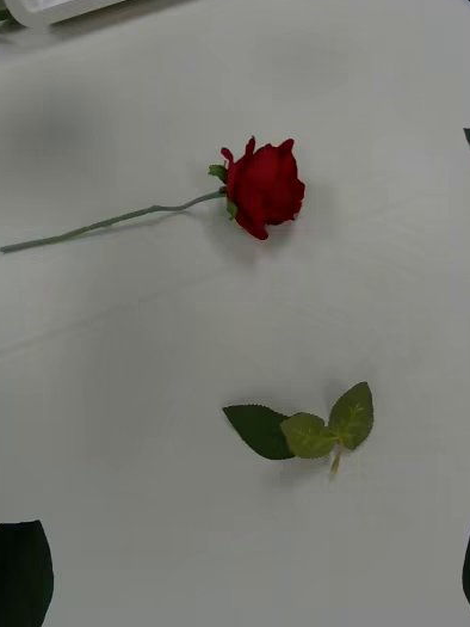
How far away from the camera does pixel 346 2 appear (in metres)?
0.593

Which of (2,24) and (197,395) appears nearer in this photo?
(197,395)

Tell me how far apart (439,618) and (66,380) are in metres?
0.329

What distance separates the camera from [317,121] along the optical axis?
50.5cm

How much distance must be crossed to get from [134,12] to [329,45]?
11.29 inches

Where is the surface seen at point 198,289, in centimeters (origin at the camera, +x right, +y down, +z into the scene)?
(-3.3, -2.2, 43.1)

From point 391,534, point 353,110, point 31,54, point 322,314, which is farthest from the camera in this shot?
point 31,54

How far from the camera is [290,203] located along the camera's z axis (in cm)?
42.0

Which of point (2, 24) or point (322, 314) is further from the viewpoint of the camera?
point (2, 24)

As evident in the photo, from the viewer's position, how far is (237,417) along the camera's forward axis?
373 millimetres

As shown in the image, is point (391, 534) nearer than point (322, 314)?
Yes

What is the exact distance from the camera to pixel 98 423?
38.8cm

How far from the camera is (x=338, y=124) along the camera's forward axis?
499mm

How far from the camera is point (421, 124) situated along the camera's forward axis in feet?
1.587

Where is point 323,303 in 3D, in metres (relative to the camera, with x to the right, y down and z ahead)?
(0.077, -0.008, 0.407)

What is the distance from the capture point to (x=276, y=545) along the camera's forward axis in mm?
330

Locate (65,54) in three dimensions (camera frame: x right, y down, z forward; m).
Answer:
(-0.228, -0.348, 0.622)

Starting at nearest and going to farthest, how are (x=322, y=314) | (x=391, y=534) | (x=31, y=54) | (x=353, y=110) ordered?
(x=391, y=534), (x=322, y=314), (x=353, y=110), (x=31, y=54)

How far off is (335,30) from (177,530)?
585 millimetres

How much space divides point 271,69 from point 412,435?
1.455 feet

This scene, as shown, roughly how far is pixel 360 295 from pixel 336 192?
0.117 m

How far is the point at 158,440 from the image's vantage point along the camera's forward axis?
0.375m

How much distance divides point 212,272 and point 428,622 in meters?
0.310
